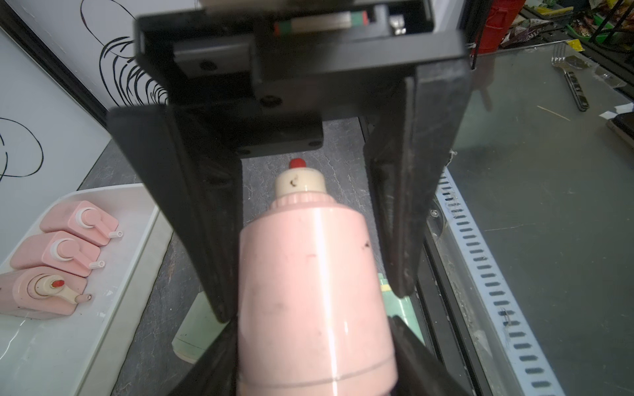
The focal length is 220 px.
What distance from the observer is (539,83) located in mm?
508

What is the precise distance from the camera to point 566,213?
0.336 meters

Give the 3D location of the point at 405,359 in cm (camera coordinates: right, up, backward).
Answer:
(3.1, -5.0, -7.5)

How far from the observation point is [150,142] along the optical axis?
2.75 inches

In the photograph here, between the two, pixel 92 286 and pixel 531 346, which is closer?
pixel 531 346

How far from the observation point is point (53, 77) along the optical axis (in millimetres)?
557

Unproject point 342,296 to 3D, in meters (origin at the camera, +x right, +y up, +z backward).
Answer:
(0.009, -0.028, -0.068)

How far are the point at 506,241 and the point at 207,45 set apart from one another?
421 mm

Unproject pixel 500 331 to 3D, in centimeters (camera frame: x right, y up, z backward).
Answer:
(22.7, -15.1, -27.0)

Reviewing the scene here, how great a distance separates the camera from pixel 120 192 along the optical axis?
16.50 inches

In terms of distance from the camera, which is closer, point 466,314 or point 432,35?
point 432,35

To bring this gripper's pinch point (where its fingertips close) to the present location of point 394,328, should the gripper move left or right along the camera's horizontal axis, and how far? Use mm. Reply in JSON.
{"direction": "right", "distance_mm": 31}

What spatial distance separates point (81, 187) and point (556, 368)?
925mm

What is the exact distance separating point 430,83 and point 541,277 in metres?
0.374

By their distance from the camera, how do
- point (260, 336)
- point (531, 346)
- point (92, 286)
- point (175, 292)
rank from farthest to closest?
point (92, 286), point (175, 292), point (531, 346), point (260, 336)

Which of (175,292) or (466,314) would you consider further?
(175,292)

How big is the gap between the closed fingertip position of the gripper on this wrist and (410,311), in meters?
0.178

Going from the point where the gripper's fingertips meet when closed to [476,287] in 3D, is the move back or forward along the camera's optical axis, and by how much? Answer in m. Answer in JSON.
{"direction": "forward", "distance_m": 0.204}

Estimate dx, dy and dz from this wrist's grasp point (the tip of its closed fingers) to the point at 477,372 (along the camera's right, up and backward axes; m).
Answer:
(0.187, -0.137, -0.159)

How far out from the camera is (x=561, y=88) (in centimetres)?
48.7

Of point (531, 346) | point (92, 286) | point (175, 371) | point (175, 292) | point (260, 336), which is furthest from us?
point (92, 286)

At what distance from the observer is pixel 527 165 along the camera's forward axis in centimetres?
39.1

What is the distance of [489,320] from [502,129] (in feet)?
1.186

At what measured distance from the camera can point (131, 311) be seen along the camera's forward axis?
0.318 metres

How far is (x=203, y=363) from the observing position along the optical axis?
0.068m

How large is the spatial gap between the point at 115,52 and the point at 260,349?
786mm

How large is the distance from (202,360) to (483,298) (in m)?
0.349
